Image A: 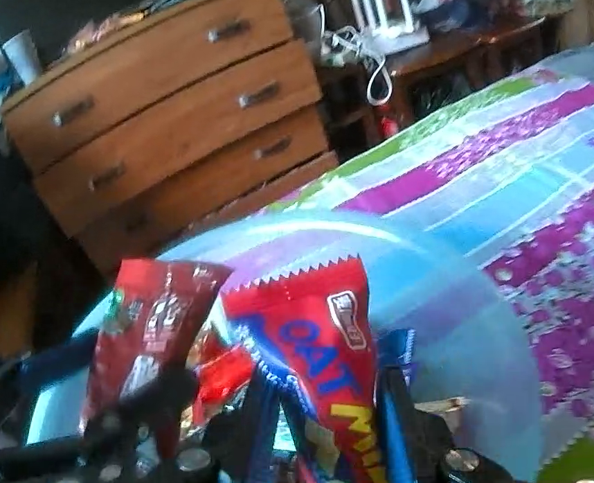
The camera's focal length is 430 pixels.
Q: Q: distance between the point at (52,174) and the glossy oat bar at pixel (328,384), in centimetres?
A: roughly 107.1 centimetres
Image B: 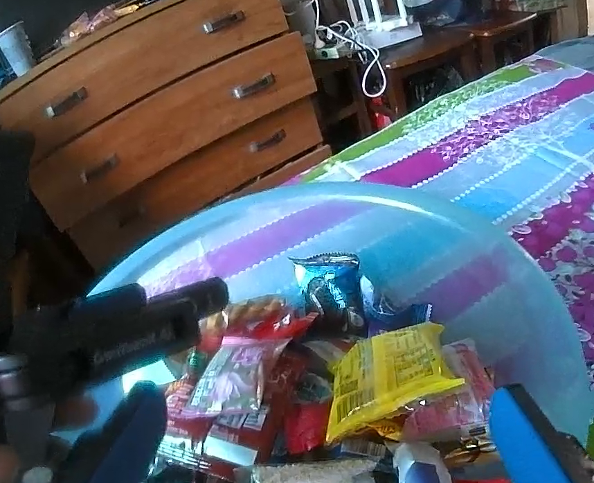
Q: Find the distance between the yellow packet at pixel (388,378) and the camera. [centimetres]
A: roughly 22.8 centimetres
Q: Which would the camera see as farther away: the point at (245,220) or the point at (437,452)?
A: the point at (245,220)
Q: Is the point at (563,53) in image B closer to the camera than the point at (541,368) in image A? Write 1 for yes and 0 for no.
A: 0
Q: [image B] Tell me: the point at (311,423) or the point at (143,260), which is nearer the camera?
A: the point at (311,423)
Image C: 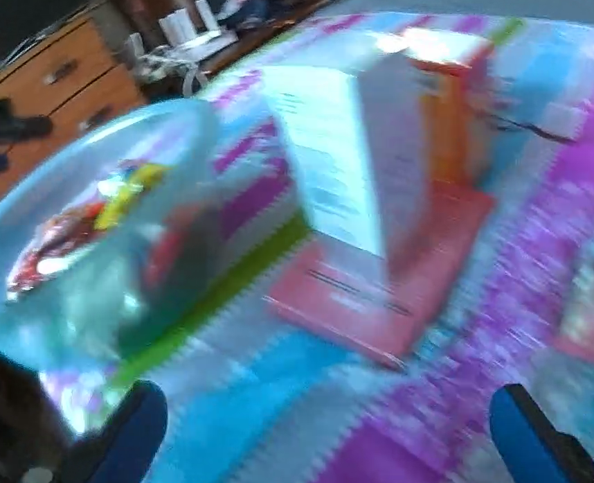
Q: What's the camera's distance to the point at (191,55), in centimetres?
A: roughly 150.1 centimetres
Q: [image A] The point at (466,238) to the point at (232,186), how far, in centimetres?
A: roughly 87.4 centimetres
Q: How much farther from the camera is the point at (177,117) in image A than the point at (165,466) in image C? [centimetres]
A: 77.3 centimetres
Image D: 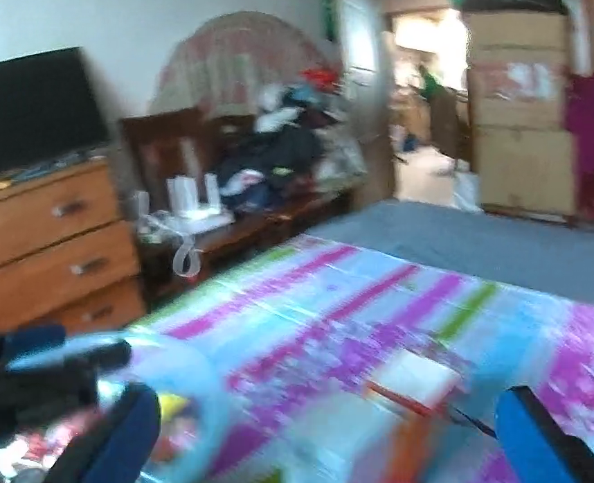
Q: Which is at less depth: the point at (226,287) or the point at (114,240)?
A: the point at (226,287)
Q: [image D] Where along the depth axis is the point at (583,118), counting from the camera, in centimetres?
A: roughly 133.2 centimetres
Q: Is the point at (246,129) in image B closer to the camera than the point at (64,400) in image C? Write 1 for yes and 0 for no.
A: 0
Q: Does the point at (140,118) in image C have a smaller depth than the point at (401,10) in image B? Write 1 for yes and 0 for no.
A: 1
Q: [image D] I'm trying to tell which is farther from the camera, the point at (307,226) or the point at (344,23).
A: the point at (344,23)
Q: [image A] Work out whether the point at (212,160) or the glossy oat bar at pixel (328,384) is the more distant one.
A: the point at (212,160)
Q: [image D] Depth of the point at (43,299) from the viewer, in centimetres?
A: roughly 115.2 centimetres
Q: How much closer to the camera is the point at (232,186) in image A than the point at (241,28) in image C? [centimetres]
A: 42.1 centimetres
